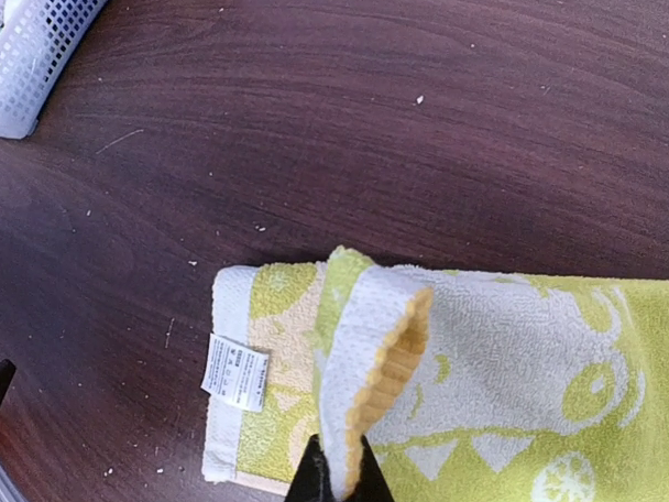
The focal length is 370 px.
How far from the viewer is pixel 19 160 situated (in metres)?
0.313

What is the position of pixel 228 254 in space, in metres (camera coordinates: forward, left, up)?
(0.202, 0.059, -0.002)

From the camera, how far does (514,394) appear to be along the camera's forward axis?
128 millimetres

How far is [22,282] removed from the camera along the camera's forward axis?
0.855ft

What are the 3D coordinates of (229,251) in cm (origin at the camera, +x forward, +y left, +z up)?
(20.2, 5.8, 0.0)

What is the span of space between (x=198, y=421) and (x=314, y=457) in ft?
0.453

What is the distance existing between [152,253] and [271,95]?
12.6 centimetres

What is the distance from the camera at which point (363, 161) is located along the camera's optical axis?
193mm

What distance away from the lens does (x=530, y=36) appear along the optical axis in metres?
0.183

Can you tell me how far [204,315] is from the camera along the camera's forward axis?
0.198m

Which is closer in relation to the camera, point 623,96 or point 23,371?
point 623,96

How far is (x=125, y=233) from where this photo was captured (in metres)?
0.229

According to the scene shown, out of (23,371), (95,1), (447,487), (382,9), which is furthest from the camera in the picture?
(95,1)

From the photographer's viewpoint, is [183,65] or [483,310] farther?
[183,65]

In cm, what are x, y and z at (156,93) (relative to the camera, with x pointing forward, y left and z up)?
(25.6, 14.2, 12.6)

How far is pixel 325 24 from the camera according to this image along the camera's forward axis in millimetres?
225

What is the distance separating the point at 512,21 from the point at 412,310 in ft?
0.703

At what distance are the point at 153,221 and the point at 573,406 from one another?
0.252m

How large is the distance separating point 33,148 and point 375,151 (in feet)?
1.233

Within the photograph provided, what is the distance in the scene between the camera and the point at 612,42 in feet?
0.549

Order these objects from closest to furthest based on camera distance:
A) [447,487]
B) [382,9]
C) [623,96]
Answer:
[447,487], [623,96], [382,9]

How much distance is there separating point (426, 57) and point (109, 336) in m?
0.269

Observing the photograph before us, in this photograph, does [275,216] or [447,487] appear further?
[275,216]
